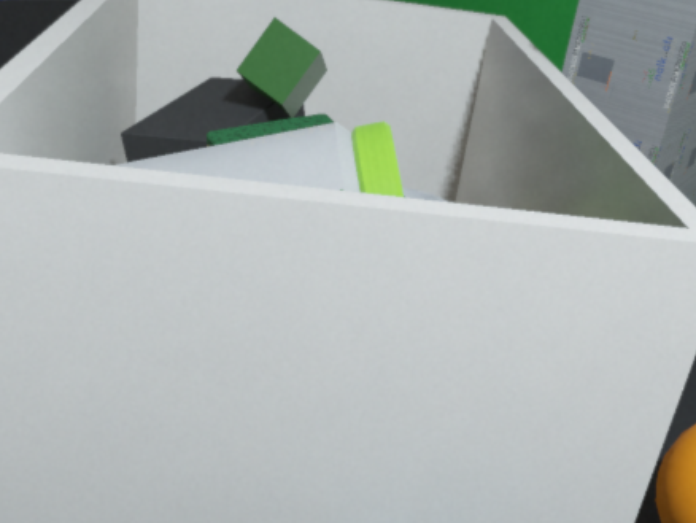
| the block near (283, 67)/point (458, 221) closer to camera | point (458, 221) |
| d(point (660, 278), the block near (283, 67)) (cm) | 28.2 |
| point (92, 196)/point (636, 479) farther from lens | point (636, 479) |
| estimated depth of point (18, 253) (cm) | 28.1 |
| point (660, 278) distance from lens (cm) | 29.6 |
| point (434, 512) camera range (cm) | 33.6 |
| point (255, 194) distance to camera (cm) | 27.6 |
| spatial distance point (434, 512) to point (255, 194) (cm) | 14.4 |
